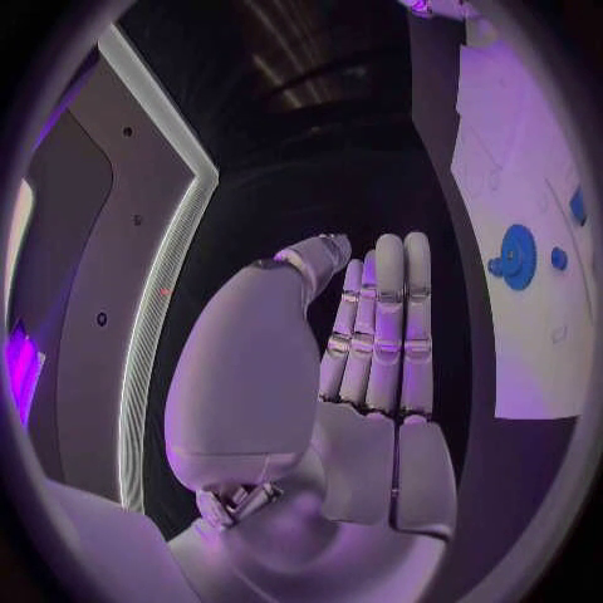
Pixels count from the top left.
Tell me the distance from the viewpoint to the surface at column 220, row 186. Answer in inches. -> 45.5 in.
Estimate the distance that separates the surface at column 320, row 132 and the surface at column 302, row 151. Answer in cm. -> 16.8 cm.
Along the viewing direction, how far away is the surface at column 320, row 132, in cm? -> 87.8 cm.
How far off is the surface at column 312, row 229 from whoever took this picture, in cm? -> 73.0 cm.
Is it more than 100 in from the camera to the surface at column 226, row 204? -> No.
